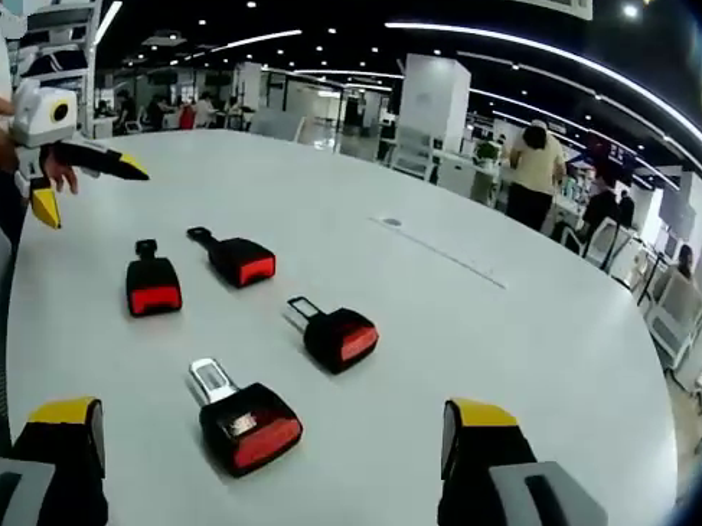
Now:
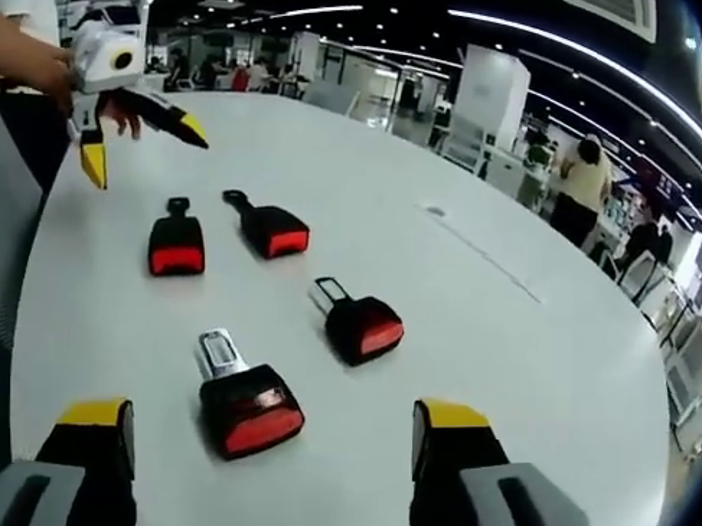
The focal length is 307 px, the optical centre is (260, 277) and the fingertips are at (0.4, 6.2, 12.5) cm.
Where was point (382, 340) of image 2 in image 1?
[359, 346]
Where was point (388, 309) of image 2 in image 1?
[360, 316]
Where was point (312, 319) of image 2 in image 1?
[290, 337]
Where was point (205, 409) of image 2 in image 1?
[207, 432]
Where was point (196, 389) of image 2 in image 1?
[195, 415]
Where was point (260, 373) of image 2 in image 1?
[253, 392]
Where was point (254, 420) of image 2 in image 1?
[256, 434]
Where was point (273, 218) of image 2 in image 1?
[239, 249]
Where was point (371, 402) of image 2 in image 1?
[360, 405]
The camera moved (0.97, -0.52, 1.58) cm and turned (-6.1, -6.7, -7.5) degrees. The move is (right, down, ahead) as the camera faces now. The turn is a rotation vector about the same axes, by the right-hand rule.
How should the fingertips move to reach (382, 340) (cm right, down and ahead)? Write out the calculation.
Match in image 1: (359, 346)
Lens distortion: too large to triangulate
Depth: about 21.8 cm
Right of the camera: about 9.4 cm
Down from the camera: about 4.9 cm
Offset = (right, down, depth) - fingertips = (9.4, 4.9, 21.8) - (0.4, 6.2, 12.5) = (9.0, -1.3, 9.3) cm
Would closing now pinch that exact spot? no
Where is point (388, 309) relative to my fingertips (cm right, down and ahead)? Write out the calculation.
Match in image 1: (360, 316)
Lens distortion: small
With the camera's turn undone = (360, 316) rotated by (6.1, 6.7, 7.5) degrees = (396, 300)
Disparity in y = 300 - 309 = -9 px, too small to triangulate
Depth: about 23.2 cm
Right of the camera: about 10.4 cm
Down from the camera: about 2.6 cm
Offset = (right, down, depth) - fingertips = (10.4, 2.6, 23.2) - (0.4, 6.2, 12.5) = (10.0, -3.6, 10.7) cm
Would closing now pinch that exact spot? no
